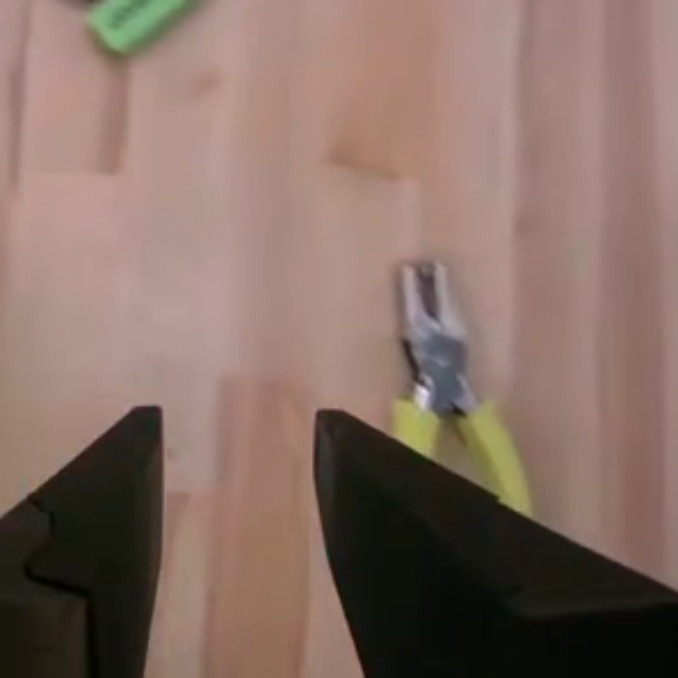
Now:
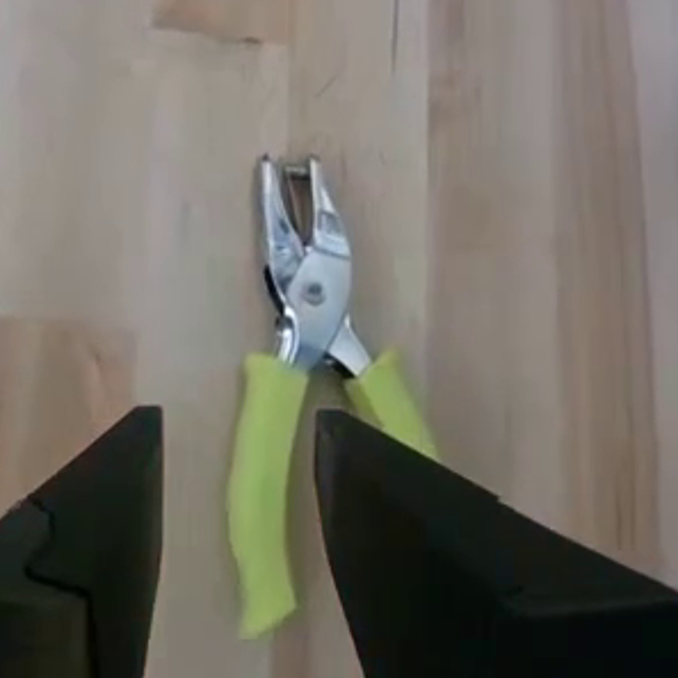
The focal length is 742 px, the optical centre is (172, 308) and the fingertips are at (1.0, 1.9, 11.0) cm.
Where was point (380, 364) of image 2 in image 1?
[485, 408]
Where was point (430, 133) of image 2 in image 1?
[515, 239]
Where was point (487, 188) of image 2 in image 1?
[553, 275]
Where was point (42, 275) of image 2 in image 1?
[255, 346]
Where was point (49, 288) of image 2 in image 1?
[260, 356]
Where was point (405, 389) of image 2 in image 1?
[502, 427]
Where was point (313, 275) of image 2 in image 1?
[440, 347]
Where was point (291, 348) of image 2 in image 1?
[426, 400]
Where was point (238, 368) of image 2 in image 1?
[386, 411]
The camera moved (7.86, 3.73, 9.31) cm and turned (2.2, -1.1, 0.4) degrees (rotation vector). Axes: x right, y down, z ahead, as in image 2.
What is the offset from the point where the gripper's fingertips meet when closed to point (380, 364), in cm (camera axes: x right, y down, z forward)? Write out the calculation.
In image 1: (485, 408)
Lens distortion: small
Corrected for the turn = (485, 408) rotated by (-2.2, 1.1, -0.4) degrees = (505, 436)
Shift in x = 505 − 380 = 125 px
Pixels from centre = 505 − 172 = 333 px
Depth = (focal length × move right − pixels from centre × move ahead) ÷ shift = (742 × 7.86 − 333 × 9.31) ÷ 125 = (5832.12 − 3100.23) ÷ 125 = 2731.89 ÷ 125 = 21.9 cm
Right of the camera = (x − centre x) × depth ÷ focal length = (380 − 172) × 21.9 ÷ 742 = 6.1 cm
Down from the camera = (y − centre y) × depth ÷ focal length = (364 − 308) × 21.9 ÷ 742 = 1.7 cm
From the fingertips = (right, down, depth) − fingertips = (6.1, 1.7, 21.9) − (1.0, 1.9, 11.0) = (5.1, -0.2, 10.9) cm
Would closing now pinch that exact spot? no
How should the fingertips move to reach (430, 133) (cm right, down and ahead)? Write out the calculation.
In image 1: (515, 239)
Lens distortion: small
Corrected for the turn = (515, 239) rotated by (-2.2, 1.1, -0.4) degrees = (531, 265)
Shift in y = 265 − 133 = 132 px
Pixels from centre = 265 − 308 = -43 px
Depth = (focal length × move down − pixels from centre × move ahead) ÷ shift = (742 × 3.73 − (-43) × 9.31) ÷ 132 = (2767.66 − (-400.33)) ÷ 132 = 3167.99 ÷ 132 = 24.0 cm
Right of the camera = (x − centre x) × depth ÷ focal length = (430 − 172) × 24.0 ÷ 742 = 8.3 cm
Down from the camera = (y − centre y) × depth ÷ focal length = (133 − 308) × 24.0 ÷ 742 = -5.7 cm
From the fingertips = (right, down, depth) − fingertips = (8.3, -5.7, 24.0) − (1.0, 1.9, 11.0) = (7.3, -7.6, 13.0) cm
Would closing now pinch that exact spot? no
